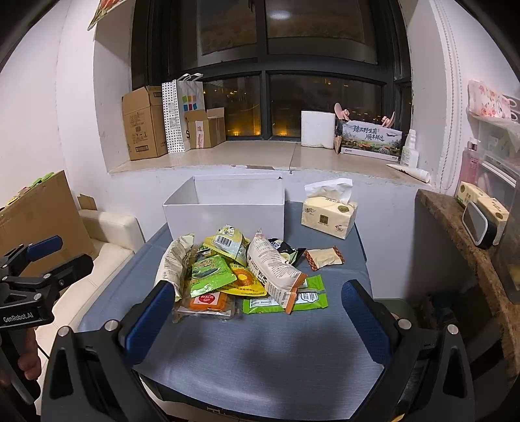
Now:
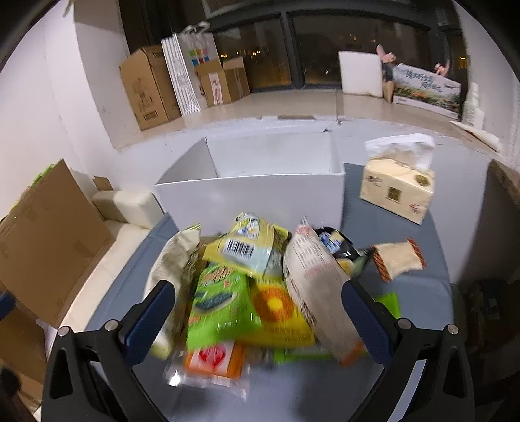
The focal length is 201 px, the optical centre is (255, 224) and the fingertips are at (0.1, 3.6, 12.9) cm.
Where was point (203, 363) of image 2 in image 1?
[201, 302]
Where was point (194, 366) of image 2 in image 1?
[195, 304]
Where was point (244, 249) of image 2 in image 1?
[226, 241]
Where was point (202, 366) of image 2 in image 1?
[200, 304]
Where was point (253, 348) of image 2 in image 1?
[232, 295]
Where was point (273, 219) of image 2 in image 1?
[241, 230]
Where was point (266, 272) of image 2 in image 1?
[237, 256]
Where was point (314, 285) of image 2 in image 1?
[264, 259]
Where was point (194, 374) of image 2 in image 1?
[195, 309]
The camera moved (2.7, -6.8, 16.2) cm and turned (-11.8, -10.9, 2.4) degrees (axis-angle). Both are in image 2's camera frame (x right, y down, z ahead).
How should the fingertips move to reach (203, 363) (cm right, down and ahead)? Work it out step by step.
Match in image 1: (201, 302)
Lens distortion: too large to triangulate
Estimated depth ≈ 14.7 cm
Right of the camera ≈ -4.8 cm
Down from the camera ≈ 12.7 cm
From the fingertips = (right, down, depth) − fingertips = (-4.8, 12.7, 14.7) − (0.1, 3.6, 12.9) = (-4.9, 9.1, 1.8) cm
If I closed now, would that point be between the fingertips? no
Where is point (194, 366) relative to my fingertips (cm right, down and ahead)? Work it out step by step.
Match in image 1: (195, 304)
Lens distortion: too large to triangulate
Estimated depth ≈ 14.5 cm
Right of the camera ≈ -5.7 cm
Down from the camera ≈ 13.1 cm
From the fingertips = (right, down, depth) − fingertips = (-5.7, 13.1, 14.5) − (0.1, 3.6, 12.9) = (-5.8, 9.5, 1.6) cm
If I closed now, would that point be between the fingertips? no
